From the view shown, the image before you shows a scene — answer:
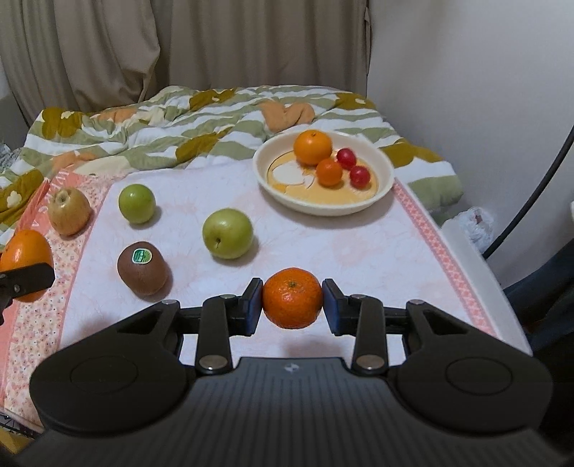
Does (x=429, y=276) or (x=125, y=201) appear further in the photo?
(x=125, y=201)

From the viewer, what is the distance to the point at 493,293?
0.219m

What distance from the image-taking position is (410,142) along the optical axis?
3.509ft

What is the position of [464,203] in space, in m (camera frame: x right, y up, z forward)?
(0.615, 0.064, 0.808)

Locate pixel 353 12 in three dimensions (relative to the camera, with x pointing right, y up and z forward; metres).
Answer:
(0.338, 1.116, 1.085)

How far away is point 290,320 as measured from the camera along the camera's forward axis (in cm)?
12.5

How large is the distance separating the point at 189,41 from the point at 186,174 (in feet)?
3.791

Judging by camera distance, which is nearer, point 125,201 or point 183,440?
point 183,440

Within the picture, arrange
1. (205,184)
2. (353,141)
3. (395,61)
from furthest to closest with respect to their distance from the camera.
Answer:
1. (395,61)
2. (353,141)
3. (205,184)

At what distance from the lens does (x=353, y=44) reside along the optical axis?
4.004 ft

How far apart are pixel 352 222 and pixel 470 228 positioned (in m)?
0.603

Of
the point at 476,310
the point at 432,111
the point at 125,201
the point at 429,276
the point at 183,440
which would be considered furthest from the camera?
the point at 432,111

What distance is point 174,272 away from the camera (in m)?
0.275

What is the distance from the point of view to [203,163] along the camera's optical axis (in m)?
0.677

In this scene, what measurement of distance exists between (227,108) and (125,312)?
985mm

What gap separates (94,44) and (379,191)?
148.6 centimetres

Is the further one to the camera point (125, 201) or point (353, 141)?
point (353, 141)

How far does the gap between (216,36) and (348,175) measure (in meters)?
1.256

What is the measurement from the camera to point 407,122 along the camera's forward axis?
105.5cm

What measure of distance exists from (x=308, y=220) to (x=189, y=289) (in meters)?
0.165

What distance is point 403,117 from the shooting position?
1075 mm

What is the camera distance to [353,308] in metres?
0.102

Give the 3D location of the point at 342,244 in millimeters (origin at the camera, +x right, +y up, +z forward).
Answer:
(60, -26, 308)
